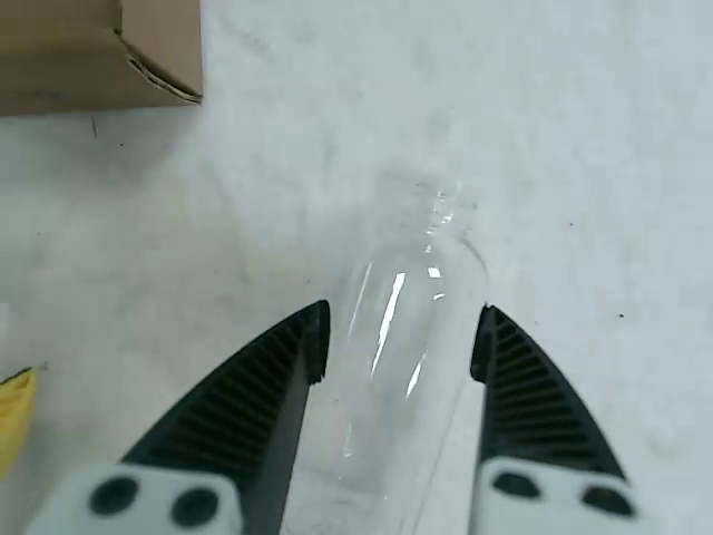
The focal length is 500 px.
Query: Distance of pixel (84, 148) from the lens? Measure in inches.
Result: 7.7
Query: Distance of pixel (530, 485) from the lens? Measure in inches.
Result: 3.0
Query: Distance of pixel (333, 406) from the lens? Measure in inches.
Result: 7.3
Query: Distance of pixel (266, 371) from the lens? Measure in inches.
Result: 4.3
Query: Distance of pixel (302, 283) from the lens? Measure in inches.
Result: 7.3
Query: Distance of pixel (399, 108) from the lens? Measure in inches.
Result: 7.0
